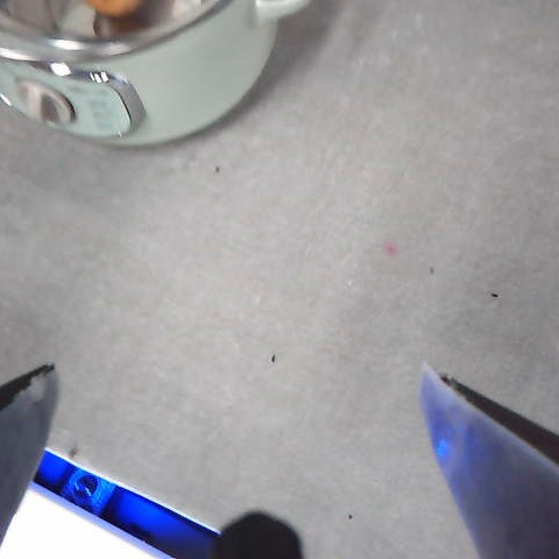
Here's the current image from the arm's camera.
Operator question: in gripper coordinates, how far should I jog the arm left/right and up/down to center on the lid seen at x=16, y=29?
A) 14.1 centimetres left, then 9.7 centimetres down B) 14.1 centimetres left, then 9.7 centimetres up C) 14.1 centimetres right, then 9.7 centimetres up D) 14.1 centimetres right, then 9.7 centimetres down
B

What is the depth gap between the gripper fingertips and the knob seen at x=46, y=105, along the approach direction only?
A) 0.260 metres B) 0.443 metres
A

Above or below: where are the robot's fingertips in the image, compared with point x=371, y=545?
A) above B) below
A

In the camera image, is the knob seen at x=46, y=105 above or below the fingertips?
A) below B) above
B

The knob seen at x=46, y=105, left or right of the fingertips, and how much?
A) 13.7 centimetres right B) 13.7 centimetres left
B

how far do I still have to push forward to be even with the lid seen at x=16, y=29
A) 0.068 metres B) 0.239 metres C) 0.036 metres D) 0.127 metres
B

